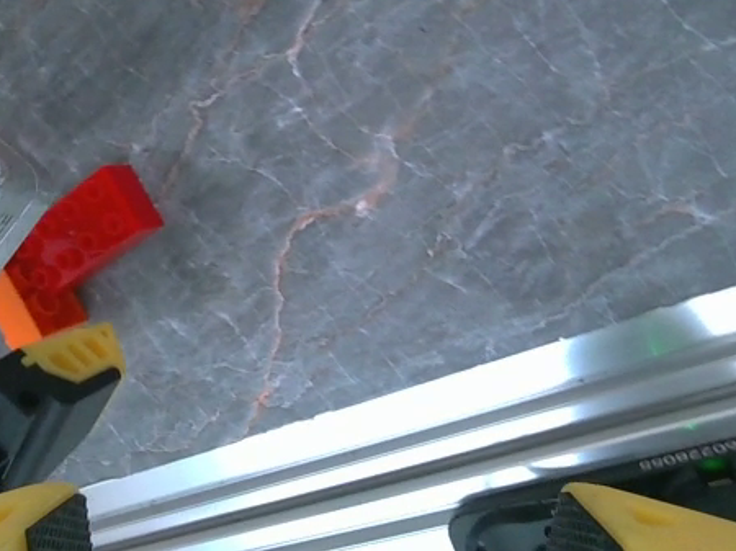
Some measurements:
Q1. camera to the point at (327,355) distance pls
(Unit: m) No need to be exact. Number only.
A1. 0.27

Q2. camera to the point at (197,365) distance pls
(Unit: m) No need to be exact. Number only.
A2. 0.29

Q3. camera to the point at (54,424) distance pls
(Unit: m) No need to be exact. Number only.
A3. 0.19

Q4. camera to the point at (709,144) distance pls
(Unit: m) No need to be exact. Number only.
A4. 0.22

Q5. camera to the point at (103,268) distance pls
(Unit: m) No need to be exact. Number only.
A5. 0.29

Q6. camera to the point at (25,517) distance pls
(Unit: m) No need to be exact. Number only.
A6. 0.07

